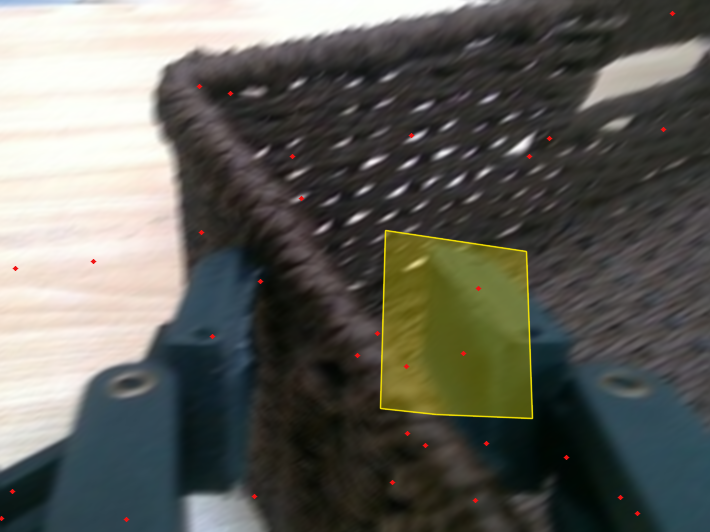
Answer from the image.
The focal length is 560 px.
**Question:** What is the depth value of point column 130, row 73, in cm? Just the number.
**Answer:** 31

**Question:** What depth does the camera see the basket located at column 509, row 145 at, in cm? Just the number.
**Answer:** 22

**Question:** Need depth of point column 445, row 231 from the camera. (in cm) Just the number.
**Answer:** 23

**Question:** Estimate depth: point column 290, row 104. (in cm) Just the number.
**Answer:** 16

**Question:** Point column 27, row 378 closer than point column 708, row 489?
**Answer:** No.

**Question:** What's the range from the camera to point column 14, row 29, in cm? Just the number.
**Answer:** 32

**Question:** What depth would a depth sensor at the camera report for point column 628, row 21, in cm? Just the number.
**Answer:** 21

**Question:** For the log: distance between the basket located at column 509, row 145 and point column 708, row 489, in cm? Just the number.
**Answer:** 18

